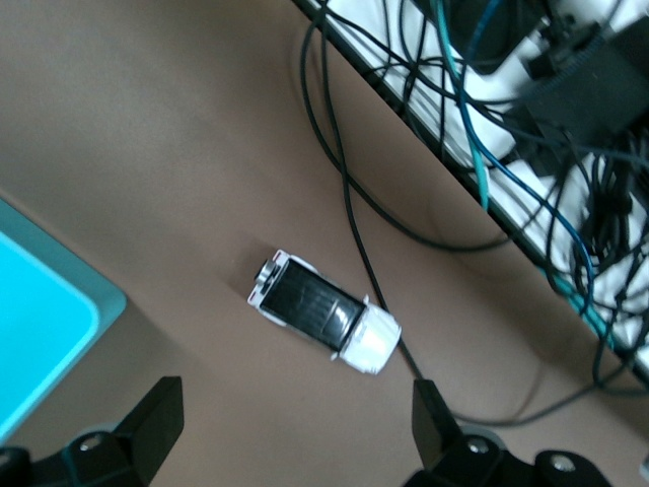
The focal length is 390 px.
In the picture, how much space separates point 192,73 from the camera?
0.305m

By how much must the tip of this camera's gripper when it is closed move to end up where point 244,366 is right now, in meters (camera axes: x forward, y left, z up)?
(0.149, 0.055, -0.037)

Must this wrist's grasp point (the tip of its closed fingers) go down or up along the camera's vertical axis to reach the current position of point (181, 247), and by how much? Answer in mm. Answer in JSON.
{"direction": "up", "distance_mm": 58}

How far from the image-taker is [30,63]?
281 mm

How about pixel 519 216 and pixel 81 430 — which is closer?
pixel 81 430

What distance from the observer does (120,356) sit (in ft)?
0.957

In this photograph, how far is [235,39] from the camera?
1.028 ft

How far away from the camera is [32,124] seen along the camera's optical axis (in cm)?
28.1

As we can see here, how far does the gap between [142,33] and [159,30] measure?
1.3 cm

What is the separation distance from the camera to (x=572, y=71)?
1.193ft

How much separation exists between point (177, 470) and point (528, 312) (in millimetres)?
333

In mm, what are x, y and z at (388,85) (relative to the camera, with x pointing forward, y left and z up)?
(356, -56, 145)

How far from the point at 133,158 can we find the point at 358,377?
25.1 centimetres

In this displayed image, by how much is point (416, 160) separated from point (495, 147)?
0.089 m

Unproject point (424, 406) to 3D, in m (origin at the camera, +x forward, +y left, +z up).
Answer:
(0.128, -0.032, -0.053)

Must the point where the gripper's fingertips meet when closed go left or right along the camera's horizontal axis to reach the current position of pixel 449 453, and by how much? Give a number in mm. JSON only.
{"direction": "right", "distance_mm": 43}

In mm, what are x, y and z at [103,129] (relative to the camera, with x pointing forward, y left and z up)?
(291, 167, 87)

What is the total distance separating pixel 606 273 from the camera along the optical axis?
0.382 m

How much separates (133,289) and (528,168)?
36.9 centimetres

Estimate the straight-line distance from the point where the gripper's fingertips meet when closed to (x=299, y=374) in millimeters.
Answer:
165

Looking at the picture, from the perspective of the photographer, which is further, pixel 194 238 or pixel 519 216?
pixel 519 216

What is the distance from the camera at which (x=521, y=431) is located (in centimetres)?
36.7

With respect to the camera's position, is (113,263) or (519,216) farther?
(519,216)

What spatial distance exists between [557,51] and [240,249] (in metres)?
0.352

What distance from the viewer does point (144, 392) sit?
29.5 cm
